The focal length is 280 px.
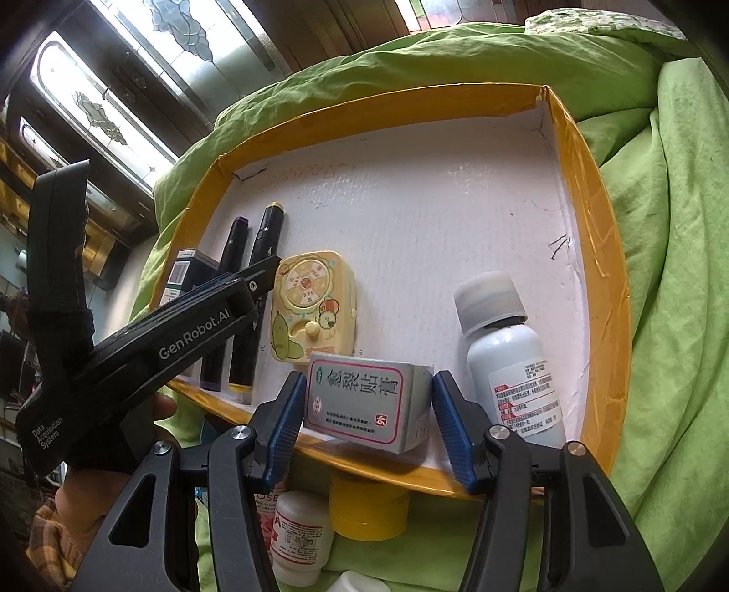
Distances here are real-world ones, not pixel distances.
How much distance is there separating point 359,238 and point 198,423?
187 millimetres

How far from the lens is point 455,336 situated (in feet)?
0.430

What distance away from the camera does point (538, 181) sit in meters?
0.135

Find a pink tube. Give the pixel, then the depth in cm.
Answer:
(267,506), 12.4 cm

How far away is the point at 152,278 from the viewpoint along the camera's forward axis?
257mm

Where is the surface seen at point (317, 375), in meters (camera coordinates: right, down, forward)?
(-0.020, 0.027, 0.109)

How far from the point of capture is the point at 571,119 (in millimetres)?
96

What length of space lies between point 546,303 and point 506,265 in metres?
0.029

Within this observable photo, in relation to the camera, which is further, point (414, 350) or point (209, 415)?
point (209, 415)

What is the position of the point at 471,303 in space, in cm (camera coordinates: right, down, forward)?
(4.1, -0.2, 10.4)

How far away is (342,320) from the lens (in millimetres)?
139

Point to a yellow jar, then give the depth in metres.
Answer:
(369,509), 0.098 metres

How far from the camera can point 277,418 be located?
8.1cm

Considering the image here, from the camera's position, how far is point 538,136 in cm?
14.0

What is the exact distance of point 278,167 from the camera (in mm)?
242

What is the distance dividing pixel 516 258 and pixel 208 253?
0.257m

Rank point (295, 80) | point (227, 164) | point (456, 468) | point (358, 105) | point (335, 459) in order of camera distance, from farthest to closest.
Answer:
point (295, 80)
point (227, 164)
point (358, 105)
point (335, 459)
point (456, 468)

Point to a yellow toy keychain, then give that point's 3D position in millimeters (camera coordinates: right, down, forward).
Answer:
(312, 310), at (-28, 1, 144)

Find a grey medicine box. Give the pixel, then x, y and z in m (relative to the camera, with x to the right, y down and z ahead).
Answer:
(359,402), at (-0.003, 0.035, 0.099)

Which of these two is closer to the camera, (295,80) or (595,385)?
(595,385)

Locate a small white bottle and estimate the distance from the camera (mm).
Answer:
(299, 537), 104 mm

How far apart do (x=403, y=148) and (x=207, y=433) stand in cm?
25.4
